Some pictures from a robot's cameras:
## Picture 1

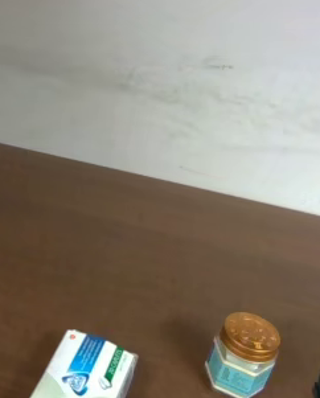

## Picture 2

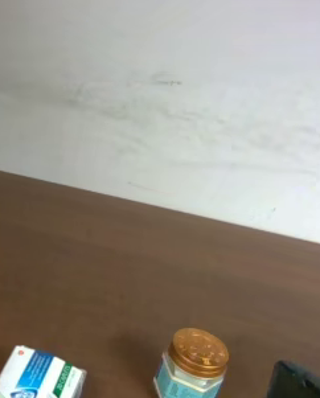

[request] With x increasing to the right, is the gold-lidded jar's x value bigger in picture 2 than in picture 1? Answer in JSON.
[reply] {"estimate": "no"}
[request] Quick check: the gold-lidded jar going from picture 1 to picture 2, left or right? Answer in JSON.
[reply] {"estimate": "left"}
